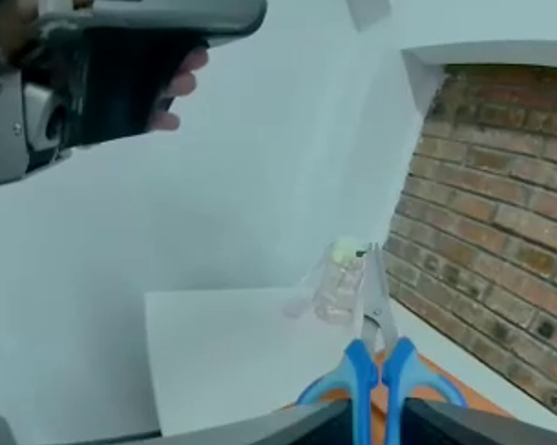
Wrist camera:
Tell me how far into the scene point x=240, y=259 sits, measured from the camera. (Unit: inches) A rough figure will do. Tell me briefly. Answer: The camera is separated from point x=240, y=259 by 31 in.
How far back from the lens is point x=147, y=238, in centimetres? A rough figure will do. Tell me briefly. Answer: Looking through the camera, point x=147, y=238 is about 71 cm away.
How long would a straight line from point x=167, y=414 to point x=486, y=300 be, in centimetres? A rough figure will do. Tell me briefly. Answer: distance from point x=167, y=414 to point x=486, y=300 is roughly 62 cm
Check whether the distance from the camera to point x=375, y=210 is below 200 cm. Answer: yes
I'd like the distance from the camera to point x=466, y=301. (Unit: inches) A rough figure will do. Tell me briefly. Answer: The z-distance from the camera to point x=466, y=301 is 20 in.
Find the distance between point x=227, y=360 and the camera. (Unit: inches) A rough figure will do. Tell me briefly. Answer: Point x=227, y=360 appears at a camera distance of 16 in.
